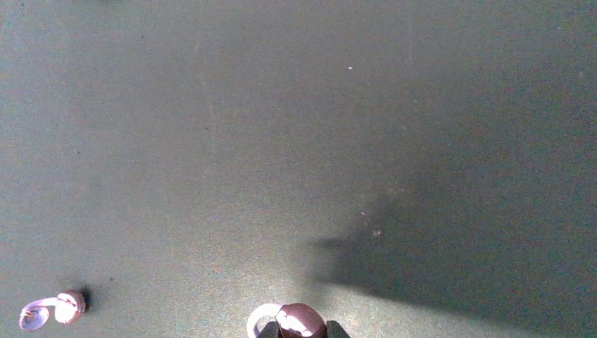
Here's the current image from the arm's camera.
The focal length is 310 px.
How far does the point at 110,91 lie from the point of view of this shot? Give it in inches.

~7.3 in.

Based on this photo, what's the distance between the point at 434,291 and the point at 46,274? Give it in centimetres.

~22.5 cm.

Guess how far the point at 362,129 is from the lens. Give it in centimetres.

~13.2 cm.

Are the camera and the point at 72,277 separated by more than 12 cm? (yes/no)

Yes.

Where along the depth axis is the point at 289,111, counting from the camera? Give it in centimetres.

~14.5 cm.

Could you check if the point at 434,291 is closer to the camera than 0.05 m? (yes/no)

No.

